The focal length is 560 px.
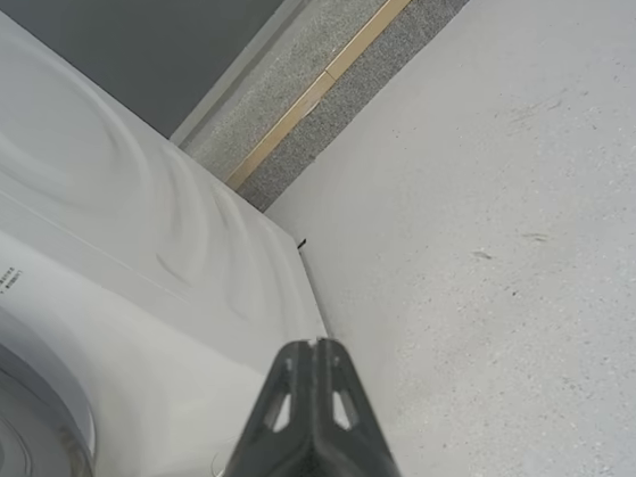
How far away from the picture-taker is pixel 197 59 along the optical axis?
1321 mm

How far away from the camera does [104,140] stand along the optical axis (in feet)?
2.312

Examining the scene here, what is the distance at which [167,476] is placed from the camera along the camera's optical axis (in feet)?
2.090

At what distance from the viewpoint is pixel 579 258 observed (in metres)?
0.618

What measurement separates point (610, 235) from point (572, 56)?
1.070 ft

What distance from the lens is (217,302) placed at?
0.631 meters

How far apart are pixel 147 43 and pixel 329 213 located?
605 millimetres

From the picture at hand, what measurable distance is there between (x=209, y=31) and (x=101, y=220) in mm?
858

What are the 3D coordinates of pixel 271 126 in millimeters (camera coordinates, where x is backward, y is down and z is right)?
(-1140, -220, -94)

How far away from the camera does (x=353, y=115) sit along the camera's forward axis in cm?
115.4

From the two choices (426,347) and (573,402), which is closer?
(573,402)

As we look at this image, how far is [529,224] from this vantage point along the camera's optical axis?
697 mm

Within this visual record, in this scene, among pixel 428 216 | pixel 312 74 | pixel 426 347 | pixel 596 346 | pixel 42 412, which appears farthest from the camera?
pixel 312 74

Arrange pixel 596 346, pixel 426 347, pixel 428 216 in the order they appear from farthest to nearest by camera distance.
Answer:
1. pixel 428 216
2. pixel 426 347
3. pixel 596 346

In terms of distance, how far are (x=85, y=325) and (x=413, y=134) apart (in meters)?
0.661

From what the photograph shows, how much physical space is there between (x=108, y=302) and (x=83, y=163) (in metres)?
0.200

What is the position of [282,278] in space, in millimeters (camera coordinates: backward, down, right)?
(-837, 62, -53)

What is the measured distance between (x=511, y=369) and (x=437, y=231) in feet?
0.850

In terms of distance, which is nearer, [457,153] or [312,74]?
[457,153]

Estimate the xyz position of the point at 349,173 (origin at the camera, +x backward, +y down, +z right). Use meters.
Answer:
(-1.062, -0.118, 0.059)

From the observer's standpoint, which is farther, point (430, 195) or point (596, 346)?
point (430, 195)

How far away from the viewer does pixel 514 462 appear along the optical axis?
53.6 centimetres

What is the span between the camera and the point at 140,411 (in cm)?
57.4
